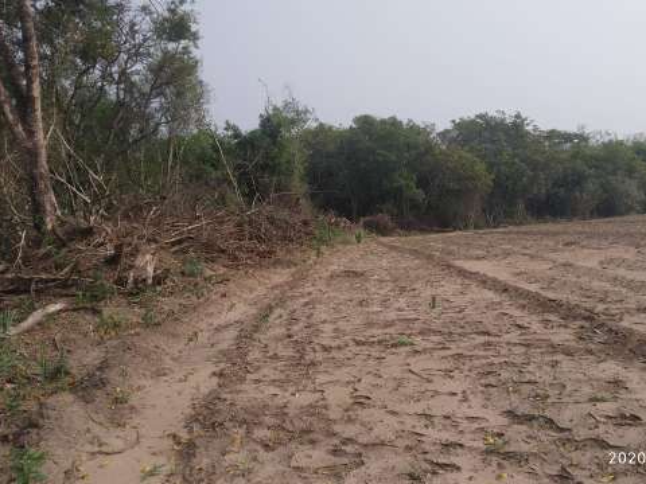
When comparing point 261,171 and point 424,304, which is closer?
point 424,304

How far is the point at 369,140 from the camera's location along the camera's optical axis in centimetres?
2297

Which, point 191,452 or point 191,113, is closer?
point 191,452

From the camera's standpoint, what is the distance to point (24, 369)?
4.26m

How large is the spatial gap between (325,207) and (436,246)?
453 inches

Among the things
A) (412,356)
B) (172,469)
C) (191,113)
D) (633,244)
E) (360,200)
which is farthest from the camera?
(360,200)

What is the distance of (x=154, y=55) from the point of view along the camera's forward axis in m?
15.4

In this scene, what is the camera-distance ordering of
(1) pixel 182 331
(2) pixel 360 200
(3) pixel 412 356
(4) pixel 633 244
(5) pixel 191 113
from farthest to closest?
(2) pixel 360 200
(5) pixel 191 113
(4) pixel 633 244
(1) pixel 182 331
(3) pixel 412 356

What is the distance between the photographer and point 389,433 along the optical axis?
123 inches

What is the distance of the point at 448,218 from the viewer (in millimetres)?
24132

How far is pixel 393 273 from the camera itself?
847 centimetres

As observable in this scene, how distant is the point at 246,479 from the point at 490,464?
1.22 metres

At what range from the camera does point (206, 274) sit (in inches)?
310

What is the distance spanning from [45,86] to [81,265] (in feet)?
24.7

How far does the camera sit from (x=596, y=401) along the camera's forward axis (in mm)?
3332

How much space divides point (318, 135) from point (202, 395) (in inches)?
849

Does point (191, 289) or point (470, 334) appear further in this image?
point (191, 289)

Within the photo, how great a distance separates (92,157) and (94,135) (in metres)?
2.19

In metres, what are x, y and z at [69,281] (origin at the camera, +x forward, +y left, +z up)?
(6.25, 2.82, -0.44)

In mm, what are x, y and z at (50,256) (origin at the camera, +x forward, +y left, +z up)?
(6457, 3123, -162)

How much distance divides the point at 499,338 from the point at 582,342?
24.7 inches

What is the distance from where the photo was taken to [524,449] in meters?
2.87

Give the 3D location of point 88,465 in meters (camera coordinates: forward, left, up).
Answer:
(3.01, 1.26, -1.20)
